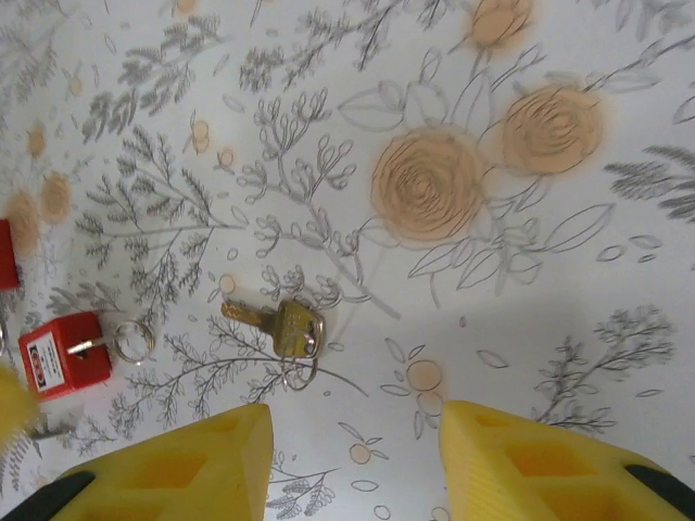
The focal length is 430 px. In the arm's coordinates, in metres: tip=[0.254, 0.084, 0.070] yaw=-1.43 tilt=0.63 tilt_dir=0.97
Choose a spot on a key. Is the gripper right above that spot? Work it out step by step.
Key: pixel (295, 328)
Spot straight below the gripper: (436, 359)
Offset right in the picture ≈ -0.057 m
Offset up in the picture ≈ 0.007 m
Picture right, in the arm's axes = (cos(yaw), sin(yaw)) = (cos(-1.43), sin(-1.43)) = (0.140, -0.990)
Picture up, in the arm's axes = (-sin(yaw), cos(yaw)) = (0.990, 0.140)
Move = offset right × picture right + offset up × picture up = -0.057 × (0.140, -0.990) + 0.007 × (0.990, 0.140) = (-0.001, 0.057) m
Goal = tip + move = (0.254, 0.084) + (-0.001, 0.057) = (0.253, 0.141) m
Length of the move = √((-0.001)² + 0.057²) = 0.057 m
Lined up (within 0.02 m)? 0.057 ≥ 0.02, so no
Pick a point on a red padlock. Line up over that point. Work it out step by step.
Red padlock: pixel (57, 373)
Spot straight below the gripper: (436, 359)
Offset right in the picture ≈ -0.193 m
Offset up in the picture ≈ -0.023 m
Picture right, in the arm's axes = (cos(yaw), sin(yaw)) = (cos(-1.43), sin(-1.43)) = (0.140, -0.990)
Picture up, in the arm's axes = (-sin(yaw), cos(yaw)) = (0.990, 0.140)
Move = offset right × picture right + offset up × picture up = -0.193 × (0.140, -0.990) + (-0.023) × (0.990, 0.140) = (-0.050, 0.188) m
Goal = tip + move = (0.254, 0.084) + (-0.050, 0.188) = (0.204, 0.272) m
Length of the move = √((-0.050)² + 0.188²) = 0.195 m
Lined up before the move (within 0.02 m)? 0.195 ≥ 0.02, so no
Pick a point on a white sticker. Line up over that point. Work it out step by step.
White sticker: pixel (41, 350)
Spot straight below the gripper: (436, 359)
Offset right in the picture ≈ -0.207 m
Offset up in the picture ≈ -0.012 m, after correcting for the viewing angle (in raw pixels, the point is above the landing spot)
Picture right, in the arm's axes = (cos(yaw), sin(yaw)) = (cos(-1.43), sin(-1.43)) = (0.140, -0.990)
Picture up, in the arm's axes = (-sin(yaw), cos(yaw)) = (0.990, 0.140)
Move = offset right × picture right + offset up × picture up = -0.207 × (0.140, -0.990) + (-0.012) × (0.990, 0.140) = (-0.041, 0.203) m
Goal = tip + move = (0.254, 0.084) + (-0.041, 0.203) = (0.213, 0.287) m
Length of the move = √((-0.041)² + 0.203²) = 0.207 m
Lined up before the move (within 0.02 m)? 0.207 ≥ 0.02, so no
